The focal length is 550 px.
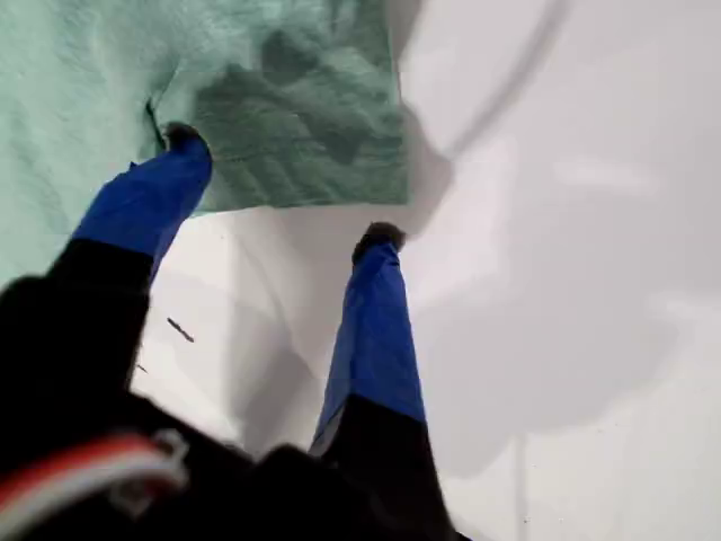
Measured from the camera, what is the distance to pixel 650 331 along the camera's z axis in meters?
0.211

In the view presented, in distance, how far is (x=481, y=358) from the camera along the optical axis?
0.789 feet

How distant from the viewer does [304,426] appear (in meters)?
0.294

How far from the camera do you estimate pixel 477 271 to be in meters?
0.218

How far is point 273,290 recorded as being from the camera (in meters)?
0.252

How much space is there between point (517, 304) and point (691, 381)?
2.87 inches

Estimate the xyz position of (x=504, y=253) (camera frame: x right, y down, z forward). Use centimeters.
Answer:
(5.6, -0.7, 21.1)

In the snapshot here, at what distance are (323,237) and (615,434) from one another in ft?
0.506

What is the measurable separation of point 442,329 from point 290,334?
73 millimetres

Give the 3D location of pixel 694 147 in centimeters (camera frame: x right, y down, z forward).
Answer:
(10.3, -3.8, 17.1)

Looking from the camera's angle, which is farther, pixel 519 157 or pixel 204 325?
pixel 204 325

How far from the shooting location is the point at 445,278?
223mm

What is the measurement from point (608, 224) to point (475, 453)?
0.135 metres

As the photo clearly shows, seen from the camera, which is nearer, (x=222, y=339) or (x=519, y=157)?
(x=519, y=157)

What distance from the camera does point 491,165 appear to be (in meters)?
0.190

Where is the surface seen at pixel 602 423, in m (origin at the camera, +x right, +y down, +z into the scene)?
(0.106, 0.066, 0.241)

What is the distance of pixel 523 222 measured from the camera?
0.202 meters

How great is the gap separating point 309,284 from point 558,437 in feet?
0.436

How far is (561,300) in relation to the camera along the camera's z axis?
8.52 inches

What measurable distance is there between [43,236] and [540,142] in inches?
8.61
